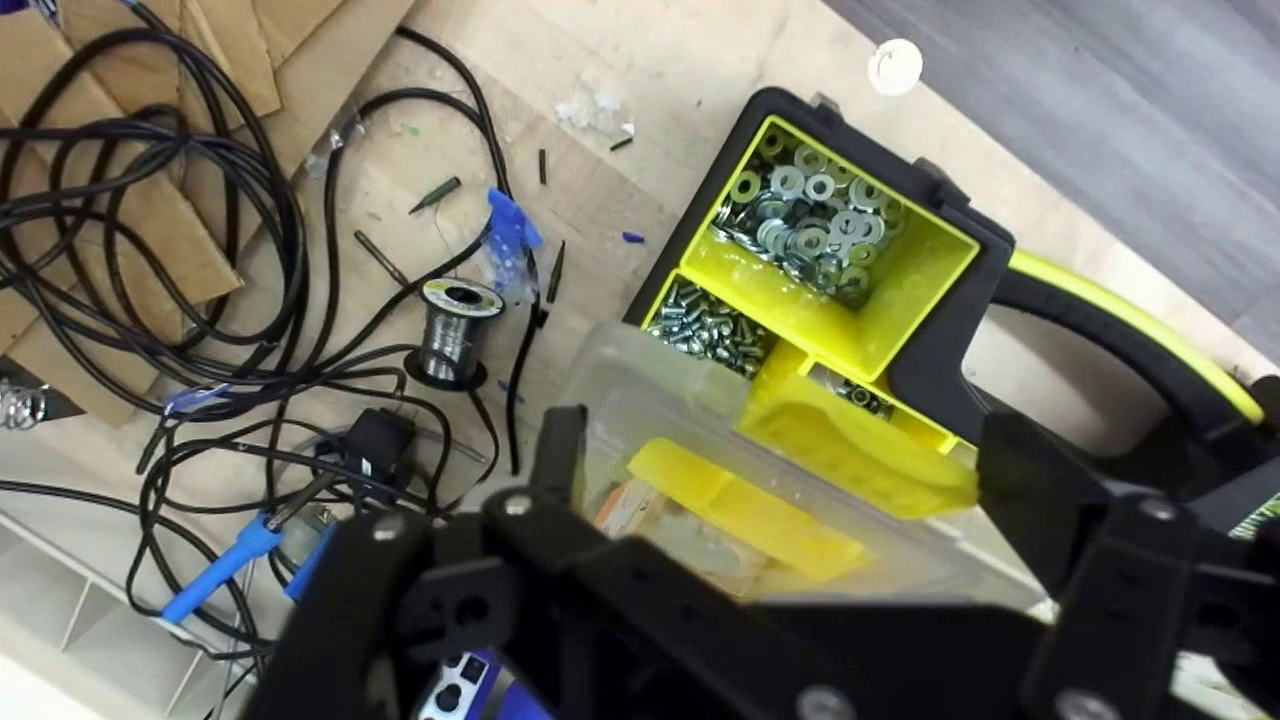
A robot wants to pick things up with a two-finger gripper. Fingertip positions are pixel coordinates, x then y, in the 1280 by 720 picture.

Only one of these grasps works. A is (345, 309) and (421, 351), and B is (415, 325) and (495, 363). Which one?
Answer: B

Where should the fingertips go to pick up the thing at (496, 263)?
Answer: [[418, 269], [514, 330]]

